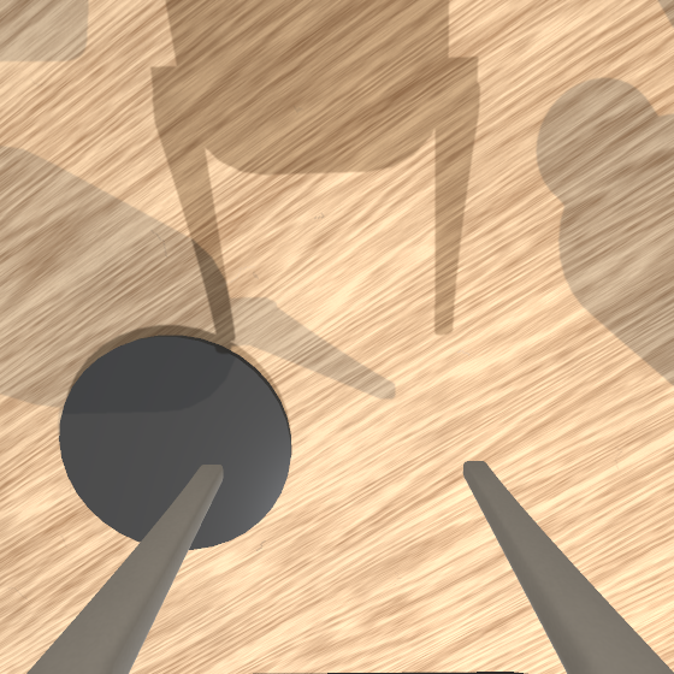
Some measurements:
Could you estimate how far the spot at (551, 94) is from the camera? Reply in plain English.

Around 140 mm.

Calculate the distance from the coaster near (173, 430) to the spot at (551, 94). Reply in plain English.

Just about 180 mm.

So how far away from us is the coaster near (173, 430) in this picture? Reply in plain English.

That's 160 mm.

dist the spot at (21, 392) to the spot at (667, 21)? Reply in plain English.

I'd say 263 mm.

